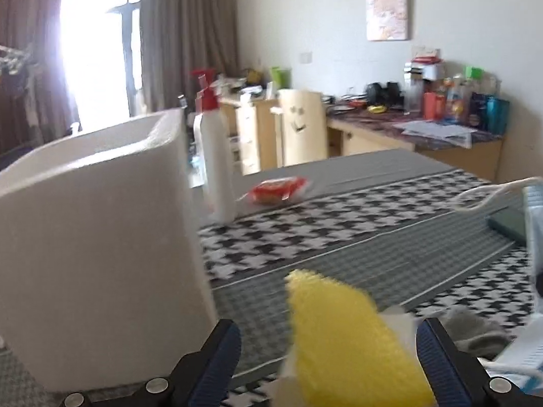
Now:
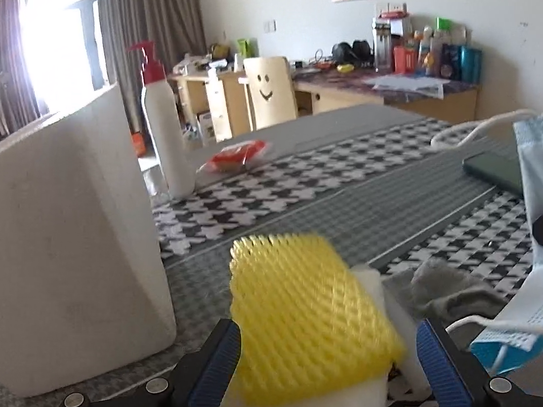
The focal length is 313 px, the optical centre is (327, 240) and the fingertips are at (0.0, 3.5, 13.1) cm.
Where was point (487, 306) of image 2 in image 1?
[500, 349]
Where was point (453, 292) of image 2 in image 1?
[474, 335]
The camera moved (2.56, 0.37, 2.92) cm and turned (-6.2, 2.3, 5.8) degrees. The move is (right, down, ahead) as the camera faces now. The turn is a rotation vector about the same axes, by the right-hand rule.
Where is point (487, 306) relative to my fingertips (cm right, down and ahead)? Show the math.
Match in image 1: (500, 349)
Lens distortion: too large to triangulate
Depth by eye ≈ 18.2 cm
Right of the camera ≈ 10.5 cm
Down from the camera ≈ 4.3 cm
From the fingertips = (right, down, depth) − fingertips = (10.5, 4.3, 18.2) − (0.0, 3.5, 13.1) = (10.5, 0.8, 5.1) cm
Would closing now pinch that exact spot? no
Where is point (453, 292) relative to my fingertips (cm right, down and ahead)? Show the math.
Match in image 1: (474, 335)
Lens distortion: too large to triangulate
Depth by eye ≈ 19.2 cm
Right of the camera ≈ 8.3 cm
Down from the camera ≈ 3.4 cm
From the fingertips = (right, down, depth) − fingertips = (8.3, 3.4, 19.2) − (0.0, 3.5, 13.1) = (8.3, -0.1, 6.1) cm
Would closing now pinch that exact spot? no
